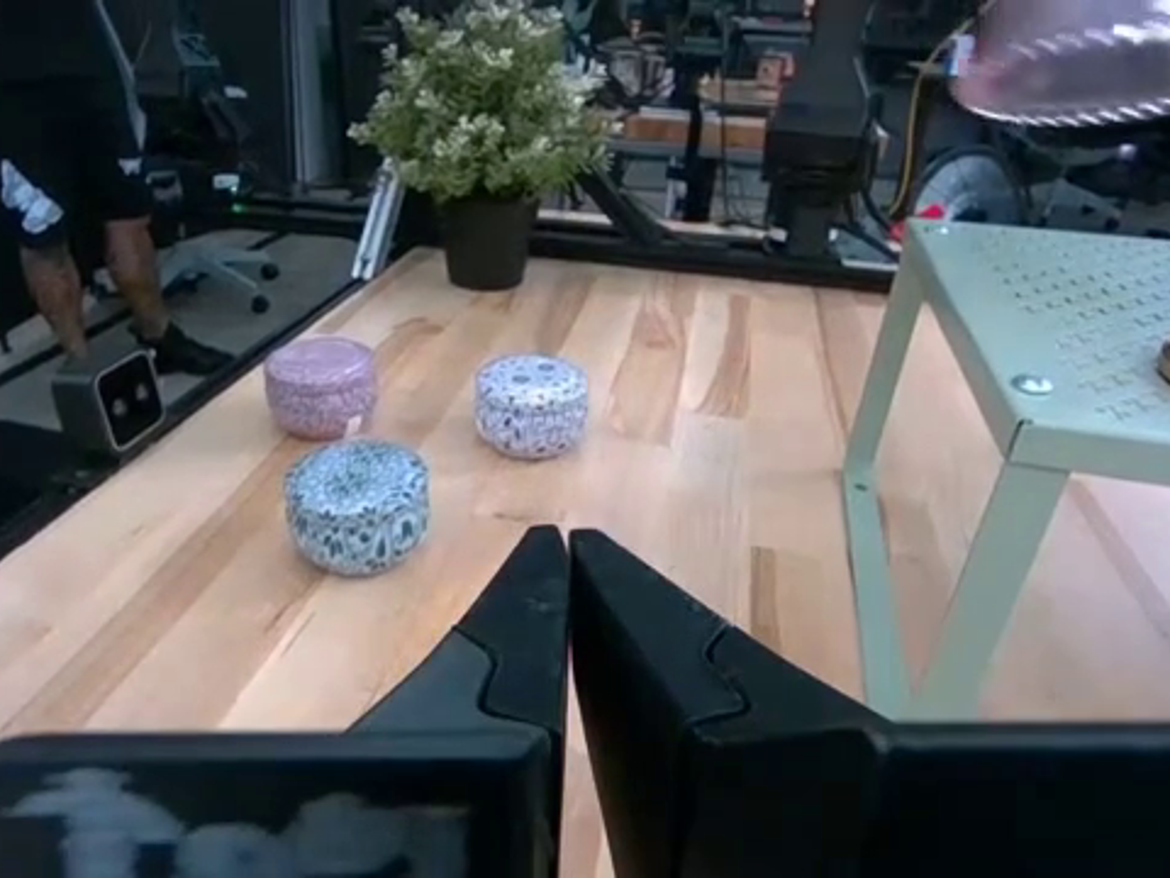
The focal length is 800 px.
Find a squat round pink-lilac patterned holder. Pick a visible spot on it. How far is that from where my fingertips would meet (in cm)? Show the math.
Where the fingertips would meet: pixel (584, 577), depth ≈ 10.9 cm
Squat round pink-lilac patterned holder: pixel (322, 381), depth ≈ 42.6 cm
Forward = object depth - fingertip depth = 42.6 - 10.9 = 31.7 cm
Right of the fingertips ≈ -10.9 cm
Down from the fingertips ≈ -5.1 cm
Straight-line distance = √(forward² + right² + down²) = √(31.7² + (-10.9)² + (-5.1)²) = 33.9 cm
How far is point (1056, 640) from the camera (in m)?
0.32
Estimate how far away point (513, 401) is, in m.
0.42
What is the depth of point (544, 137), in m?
0.57
